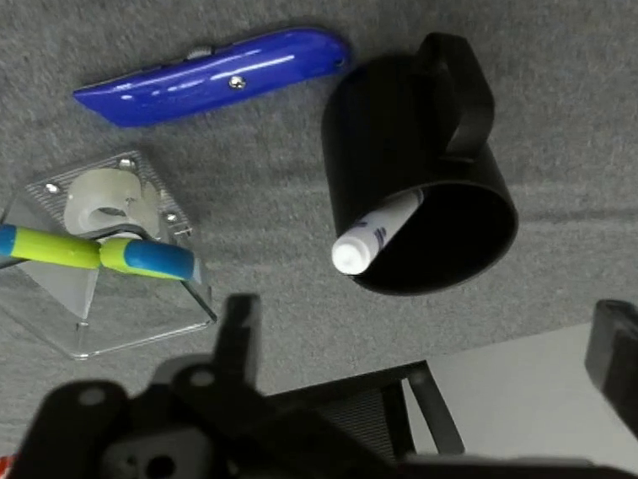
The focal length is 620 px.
1. What distance separates the white marker at column 379, row 236 from the camera?
25.3 centimeters
2. Give me the range from the camera to the black mug at column 404, row 154.
27.9 centimeters
3. So how far is the spot at pixel column 268, row 266 from the black mug at column 404, row 154?
21.5 centimeters
4. The spot at pixel column 581, row 300 and the white marker at column 379, row 236: distance?
37.8 centimeters
5. Which sits further from the lens, the spot at pixel column 268, row 266 or the spot at pixel column 538, row 138?
the spot at pixel column 268, row 266
6. Who's farther from the camera here, the spot at pixel column 597, row 69 or the spot at pixel column 581, row 300?
the spot at pixel column 581, row 300
